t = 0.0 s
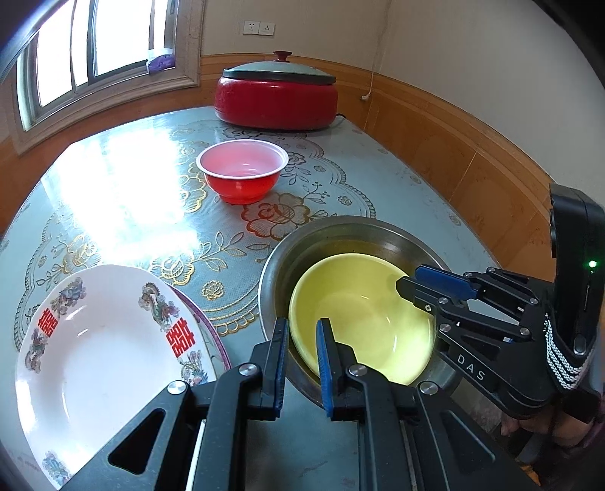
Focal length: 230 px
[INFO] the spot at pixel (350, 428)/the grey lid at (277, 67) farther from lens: grey lid at (277, 67)
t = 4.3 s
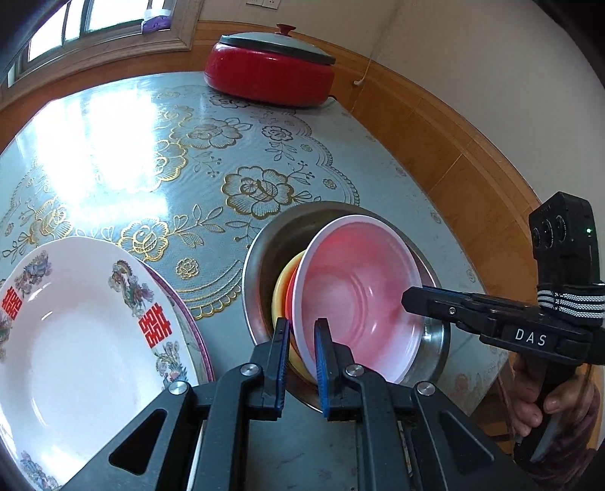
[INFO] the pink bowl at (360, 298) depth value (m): 0.179
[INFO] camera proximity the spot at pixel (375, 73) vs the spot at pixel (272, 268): spot at pixel (272, 268)
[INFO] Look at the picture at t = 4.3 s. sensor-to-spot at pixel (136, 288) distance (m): 0.116
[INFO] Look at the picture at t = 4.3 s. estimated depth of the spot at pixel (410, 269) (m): 0.164
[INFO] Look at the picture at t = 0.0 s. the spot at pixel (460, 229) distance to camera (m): 0.344
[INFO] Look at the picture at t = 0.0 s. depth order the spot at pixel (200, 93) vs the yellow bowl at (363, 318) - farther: spot at pixel (200, 93)
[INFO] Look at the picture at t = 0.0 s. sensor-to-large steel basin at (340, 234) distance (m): 0.209
